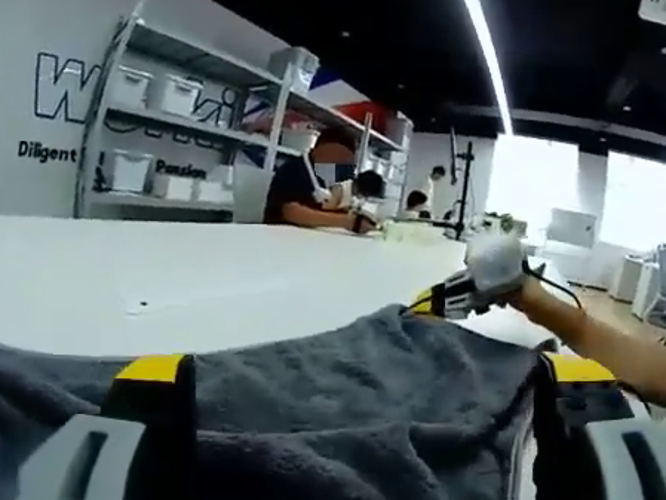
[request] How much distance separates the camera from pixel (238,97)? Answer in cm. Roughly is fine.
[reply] 283
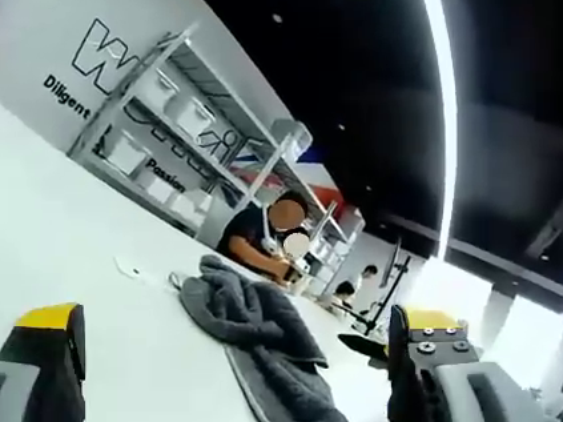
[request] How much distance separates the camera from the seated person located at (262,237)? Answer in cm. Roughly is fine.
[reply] 164
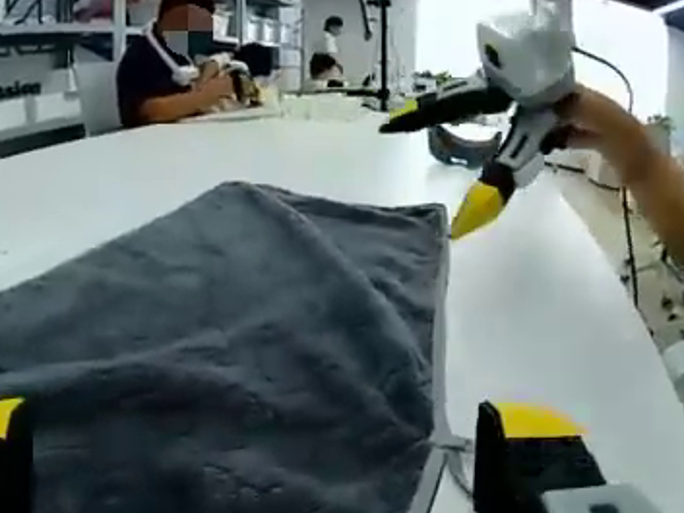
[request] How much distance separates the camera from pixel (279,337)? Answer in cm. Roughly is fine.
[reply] 25
